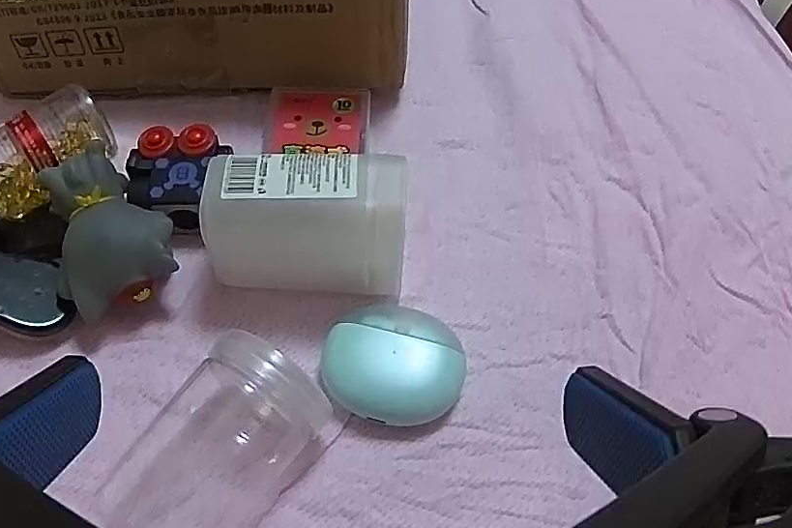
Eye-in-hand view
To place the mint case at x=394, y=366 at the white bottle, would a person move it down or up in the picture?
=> Up.
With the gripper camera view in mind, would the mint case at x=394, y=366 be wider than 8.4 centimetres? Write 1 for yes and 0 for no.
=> 0
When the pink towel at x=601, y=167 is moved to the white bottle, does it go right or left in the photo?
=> Left.
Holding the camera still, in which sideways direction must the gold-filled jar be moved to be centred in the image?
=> Right.
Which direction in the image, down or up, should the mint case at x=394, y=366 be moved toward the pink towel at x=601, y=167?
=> Up.
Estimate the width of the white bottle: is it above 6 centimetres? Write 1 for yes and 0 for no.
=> 1
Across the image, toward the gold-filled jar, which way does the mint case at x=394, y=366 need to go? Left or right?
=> Left.
